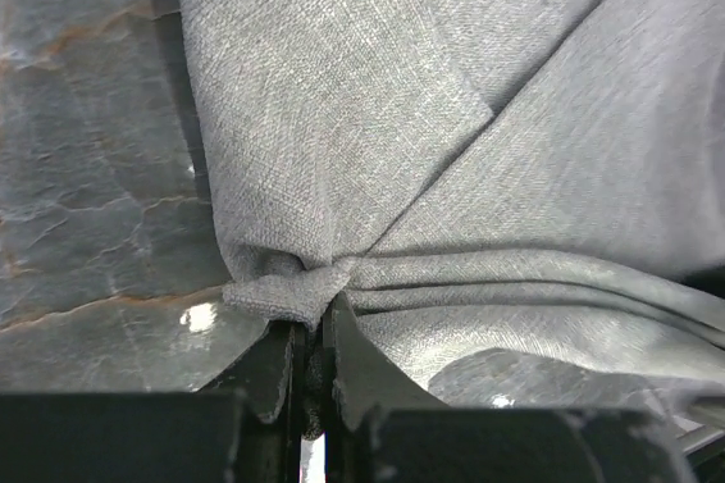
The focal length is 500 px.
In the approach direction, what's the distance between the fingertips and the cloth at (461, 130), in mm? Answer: 54
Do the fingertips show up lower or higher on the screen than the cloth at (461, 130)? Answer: lower
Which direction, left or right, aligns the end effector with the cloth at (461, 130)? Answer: right
